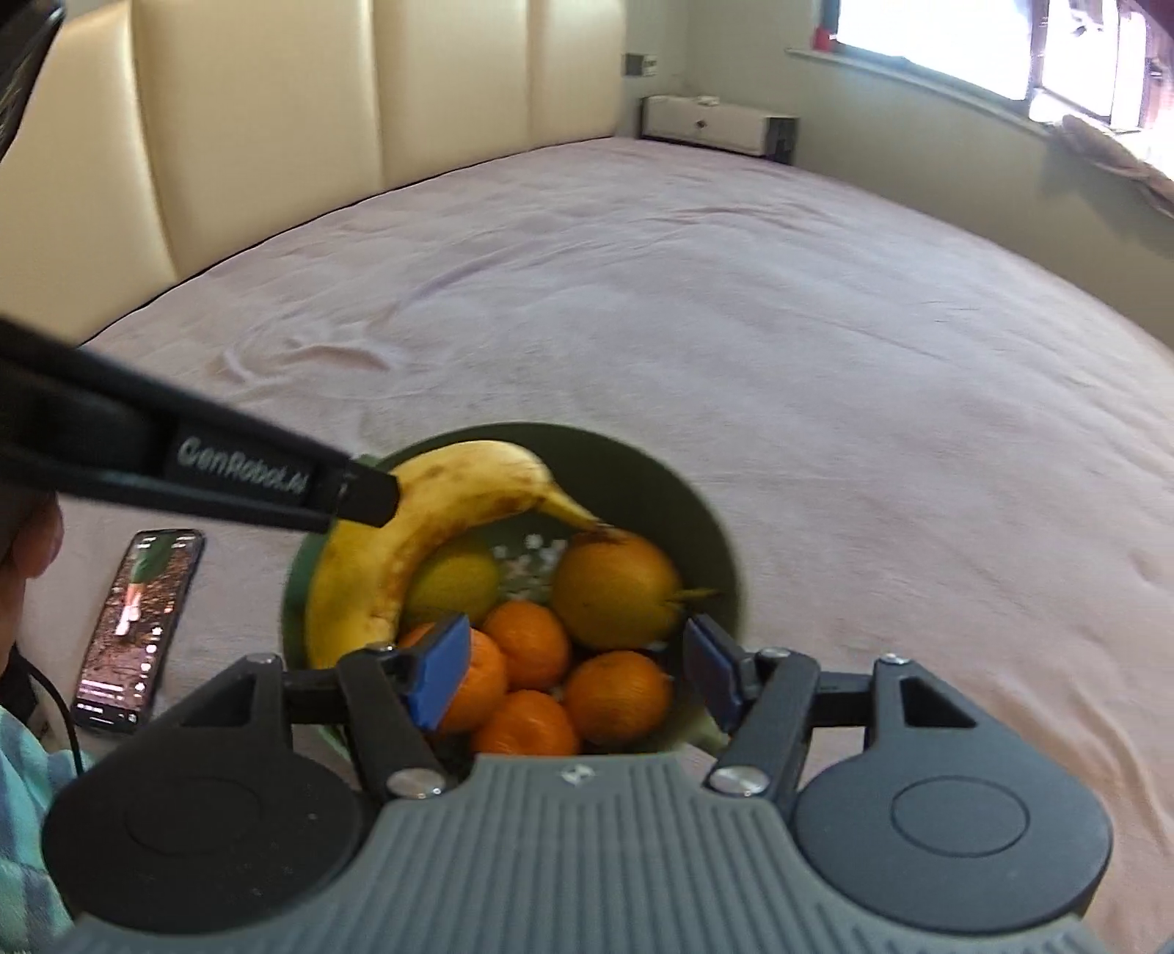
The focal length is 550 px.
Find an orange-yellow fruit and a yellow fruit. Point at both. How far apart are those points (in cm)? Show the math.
Orange-yellow fruit: at (532, 637), depth ≈ 24.3 cm
Yellow fruit: at (613, 588), depth ≈ 24.3 cm
Offset across the image ≈ 4.3 cm
Depth offset = 24.3 - 24.3 = 0.0 cm
Distance = √(offset across the image² + depth offset²) = √(4.3² + 0.0²) = 4.3 cm
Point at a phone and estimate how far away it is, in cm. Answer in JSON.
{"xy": [148, 591], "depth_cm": 27.9}
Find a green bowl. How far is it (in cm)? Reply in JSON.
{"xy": [613, 478], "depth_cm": 28.0}
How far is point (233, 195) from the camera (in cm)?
69.1
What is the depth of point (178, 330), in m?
0.553
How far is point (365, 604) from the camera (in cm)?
19.9
